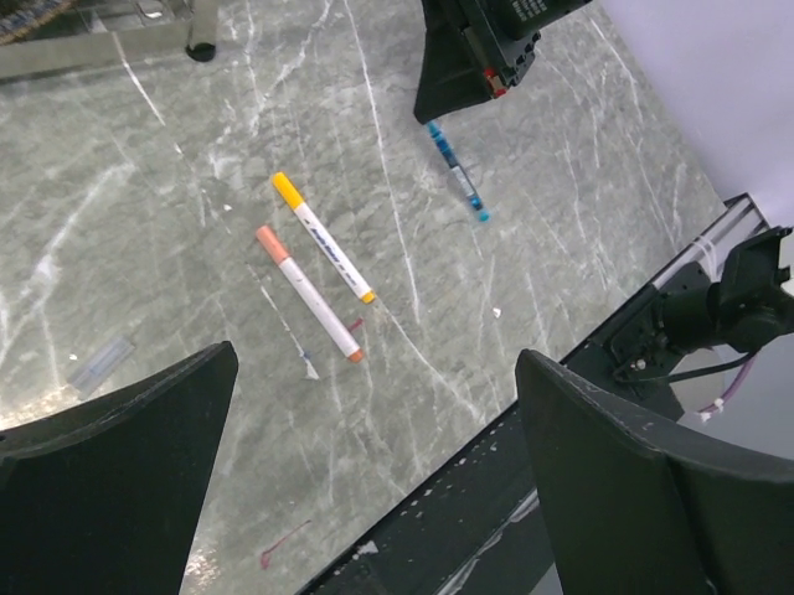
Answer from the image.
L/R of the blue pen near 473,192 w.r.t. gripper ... right
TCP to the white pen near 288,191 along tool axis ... 223 millimeters
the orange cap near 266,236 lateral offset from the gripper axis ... left 93 millimeters
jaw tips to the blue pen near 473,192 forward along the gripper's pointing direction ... 293 millimeters
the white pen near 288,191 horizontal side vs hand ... left
